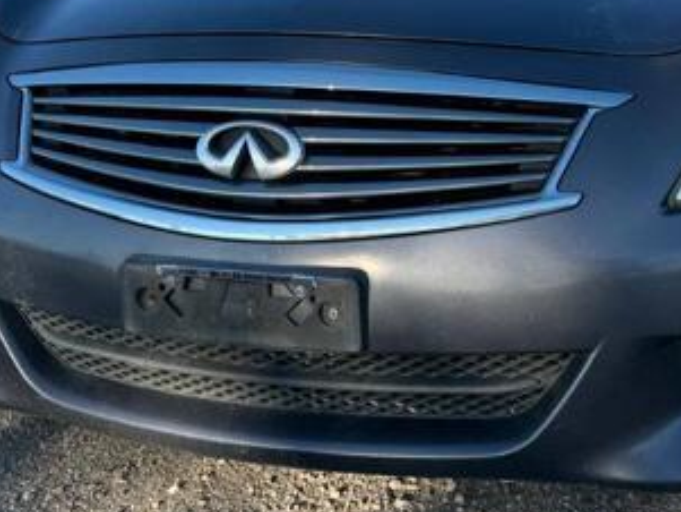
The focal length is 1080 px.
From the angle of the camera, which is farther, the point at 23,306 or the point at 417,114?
the point at 23,306

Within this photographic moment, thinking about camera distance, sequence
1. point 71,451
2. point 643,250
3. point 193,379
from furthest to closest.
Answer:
point 71,451 → point 193,379 → point 643,250

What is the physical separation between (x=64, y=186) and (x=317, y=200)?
428 mm

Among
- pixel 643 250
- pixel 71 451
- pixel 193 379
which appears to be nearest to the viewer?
pixel 643 250

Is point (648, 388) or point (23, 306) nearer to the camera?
point (648, 388)

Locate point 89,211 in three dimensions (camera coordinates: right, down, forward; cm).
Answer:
(-38, -7, 167)

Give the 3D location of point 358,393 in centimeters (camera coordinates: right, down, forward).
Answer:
(3, 20, 163)

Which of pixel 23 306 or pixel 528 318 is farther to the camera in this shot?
pixel 23 306

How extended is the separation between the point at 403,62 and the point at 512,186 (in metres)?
0.26

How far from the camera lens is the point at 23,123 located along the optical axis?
1805 mm

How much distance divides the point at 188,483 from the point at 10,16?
0.93 m

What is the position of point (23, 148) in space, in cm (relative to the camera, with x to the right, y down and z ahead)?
(-51, -18, 179)

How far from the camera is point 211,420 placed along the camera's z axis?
1724 mm

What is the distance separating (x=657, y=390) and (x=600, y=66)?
470 millimetres

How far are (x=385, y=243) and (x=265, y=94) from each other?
1.01 feet

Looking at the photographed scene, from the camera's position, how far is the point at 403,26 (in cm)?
164

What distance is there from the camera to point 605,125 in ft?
4.82

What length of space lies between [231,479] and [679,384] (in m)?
0.95

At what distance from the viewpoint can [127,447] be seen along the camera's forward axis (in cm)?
226

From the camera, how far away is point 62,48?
72.9 inches

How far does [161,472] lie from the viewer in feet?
7.11

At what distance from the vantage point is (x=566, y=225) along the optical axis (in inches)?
56.7

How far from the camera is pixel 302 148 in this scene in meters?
1.56
